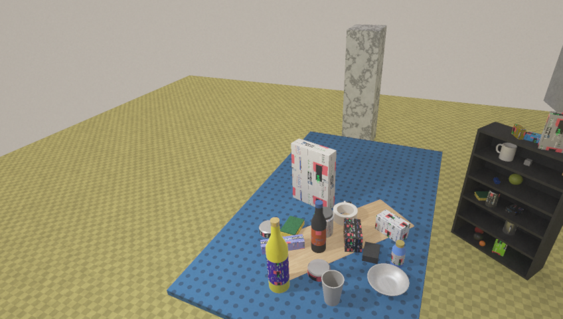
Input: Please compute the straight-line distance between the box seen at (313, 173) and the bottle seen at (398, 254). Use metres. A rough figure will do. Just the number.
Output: 0.5
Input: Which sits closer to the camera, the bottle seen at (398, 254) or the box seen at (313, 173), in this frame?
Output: bottle
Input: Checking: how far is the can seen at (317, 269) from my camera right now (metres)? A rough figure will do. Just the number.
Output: 1.3
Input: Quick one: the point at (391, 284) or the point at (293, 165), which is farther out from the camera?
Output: point at (293, 165)
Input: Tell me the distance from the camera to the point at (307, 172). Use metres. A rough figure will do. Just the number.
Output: 1.6
